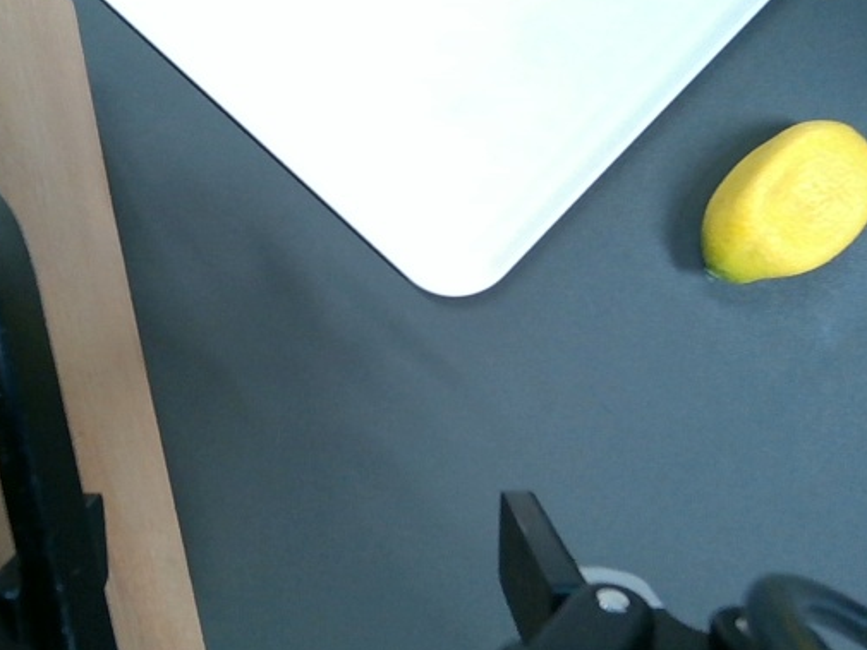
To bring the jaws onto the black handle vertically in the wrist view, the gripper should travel 4.2 cm up.
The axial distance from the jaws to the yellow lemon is 14.7 cm.
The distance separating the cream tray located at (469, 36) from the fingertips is 27.1 cm.
